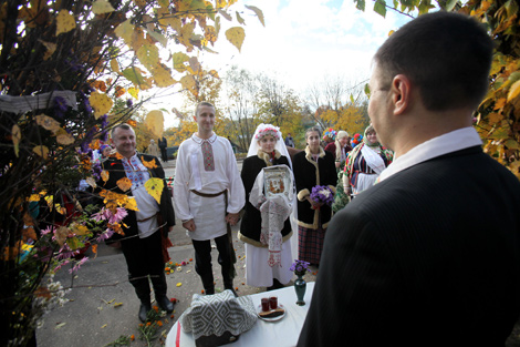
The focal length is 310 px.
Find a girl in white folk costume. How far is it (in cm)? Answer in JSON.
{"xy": [262, 216], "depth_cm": 298.7}
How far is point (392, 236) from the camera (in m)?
0.910
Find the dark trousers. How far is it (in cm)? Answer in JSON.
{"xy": [207, 261], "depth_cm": 291.1}
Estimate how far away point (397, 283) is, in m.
0.912
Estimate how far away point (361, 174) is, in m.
3.358
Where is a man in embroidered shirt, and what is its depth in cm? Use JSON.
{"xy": [143, 220], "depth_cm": 273.9}
